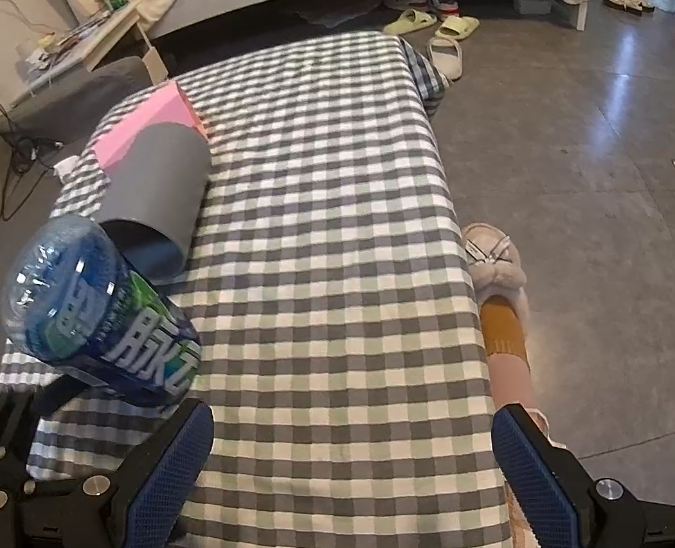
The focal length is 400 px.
As far as I can tell, the spot at [258, 160] is 31.1cm from the camera.
As far as I can tell, the spot at [173, 13] is 127.5cm from the camera.
As far as I can tell, the spot at [409, 288] is 22.4cm from the camera.
As far as I can tell, the spot at [411, 41] is 133.1cm from the camera.
As far as I can tell, the spot at [243, 481] is 18.3cm from the camera.
As far as I can tell, the spot at [557, 320] is 69.9cm from the camera.
